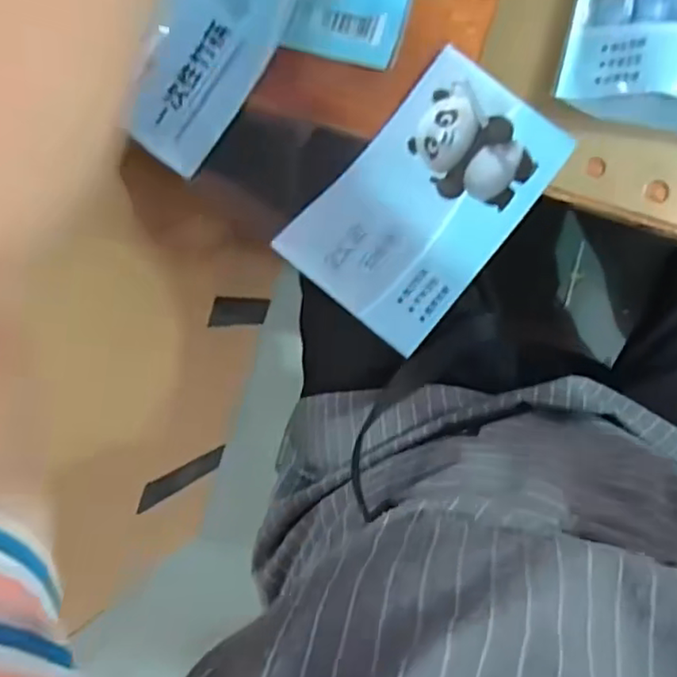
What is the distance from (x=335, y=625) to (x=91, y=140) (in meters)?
0.16

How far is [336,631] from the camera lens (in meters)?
0.21

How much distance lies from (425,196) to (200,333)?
0.47 m

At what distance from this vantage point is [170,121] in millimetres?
500

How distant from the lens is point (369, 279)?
0.47 meters

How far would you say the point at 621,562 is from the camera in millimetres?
221

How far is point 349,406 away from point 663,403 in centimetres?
26.0

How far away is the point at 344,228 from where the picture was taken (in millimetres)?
477

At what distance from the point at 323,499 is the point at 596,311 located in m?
0.61

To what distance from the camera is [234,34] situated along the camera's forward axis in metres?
0.47

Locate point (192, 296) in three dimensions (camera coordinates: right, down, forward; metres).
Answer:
(-0.164, -0.050, 0.782)

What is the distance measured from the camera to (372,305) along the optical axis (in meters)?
0.47

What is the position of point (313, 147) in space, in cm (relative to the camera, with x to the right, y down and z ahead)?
(-2.6, -23.9, 80.2)

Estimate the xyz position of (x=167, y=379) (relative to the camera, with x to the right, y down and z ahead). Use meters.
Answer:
(-0.194, 0.047, 0.798)

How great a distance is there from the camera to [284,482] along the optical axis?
50.5cm

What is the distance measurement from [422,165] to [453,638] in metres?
0.35

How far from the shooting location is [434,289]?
46.4 centimetres

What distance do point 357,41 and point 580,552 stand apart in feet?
1.29
